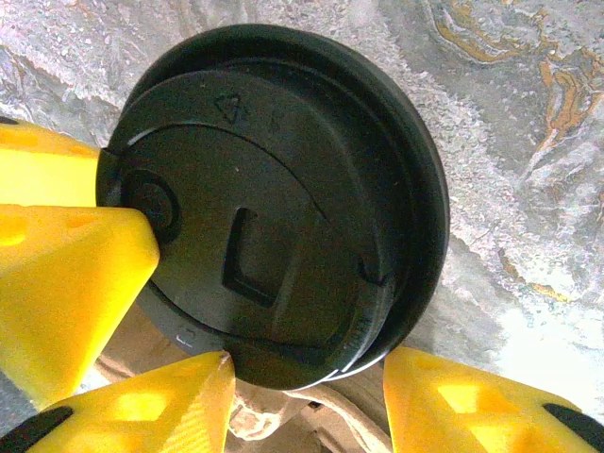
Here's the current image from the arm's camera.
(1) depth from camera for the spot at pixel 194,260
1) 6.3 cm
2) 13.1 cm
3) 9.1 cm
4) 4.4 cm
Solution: 3
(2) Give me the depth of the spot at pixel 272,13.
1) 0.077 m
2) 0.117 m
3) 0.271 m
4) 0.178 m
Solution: 4
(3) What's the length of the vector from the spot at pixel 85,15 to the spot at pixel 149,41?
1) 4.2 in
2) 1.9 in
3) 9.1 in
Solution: 2
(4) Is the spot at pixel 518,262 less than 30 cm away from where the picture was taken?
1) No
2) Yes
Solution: 2
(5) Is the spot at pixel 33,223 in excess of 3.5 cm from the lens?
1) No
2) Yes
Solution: 2
